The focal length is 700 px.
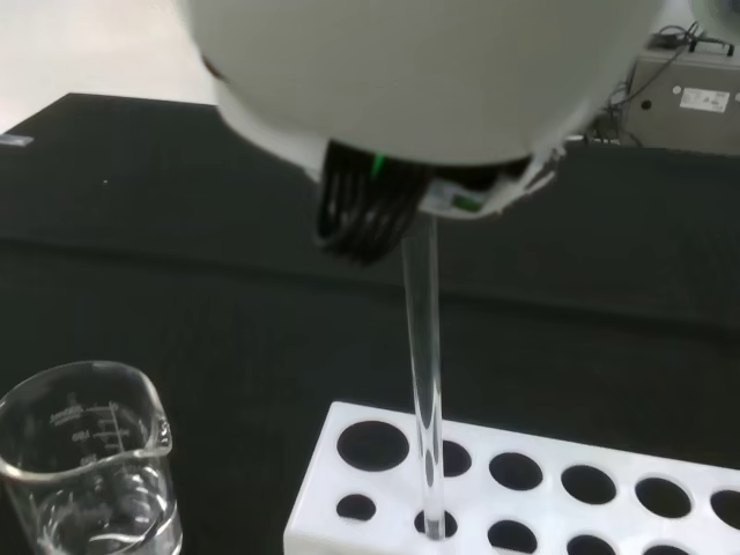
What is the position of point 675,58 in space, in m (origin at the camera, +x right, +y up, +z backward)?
(0.916, 0.668, -2.163)

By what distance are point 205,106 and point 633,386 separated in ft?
1.93

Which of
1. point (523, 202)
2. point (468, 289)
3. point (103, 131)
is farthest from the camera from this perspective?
point (103, 131)

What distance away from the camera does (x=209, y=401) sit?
43.5cm

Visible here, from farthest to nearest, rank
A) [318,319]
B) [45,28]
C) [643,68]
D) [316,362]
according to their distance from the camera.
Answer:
[45,28]
[643,68]
[318,319]
[316,362]

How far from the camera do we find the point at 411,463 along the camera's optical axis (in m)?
0.29

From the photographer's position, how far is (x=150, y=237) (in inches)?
23.36

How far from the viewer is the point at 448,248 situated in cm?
59.3

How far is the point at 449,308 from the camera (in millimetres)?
522

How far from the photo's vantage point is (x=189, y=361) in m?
0.47

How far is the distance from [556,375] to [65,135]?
1.911ft

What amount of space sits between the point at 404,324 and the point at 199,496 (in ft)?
0.62

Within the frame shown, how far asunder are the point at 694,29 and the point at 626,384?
2162 mm

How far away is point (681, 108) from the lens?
2206 millimetres

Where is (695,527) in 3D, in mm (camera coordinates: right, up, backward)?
(120, -93, -266)

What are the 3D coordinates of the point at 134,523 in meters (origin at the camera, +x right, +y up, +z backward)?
(-0.108, -0.112, -0.324)

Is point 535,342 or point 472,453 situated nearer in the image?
point 472,453

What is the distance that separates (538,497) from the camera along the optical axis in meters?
0.27

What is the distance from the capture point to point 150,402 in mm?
300

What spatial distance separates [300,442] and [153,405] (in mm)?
129

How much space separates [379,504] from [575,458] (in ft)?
0.28

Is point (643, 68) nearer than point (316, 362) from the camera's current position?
No

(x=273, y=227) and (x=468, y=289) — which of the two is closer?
(x=468, y=289)
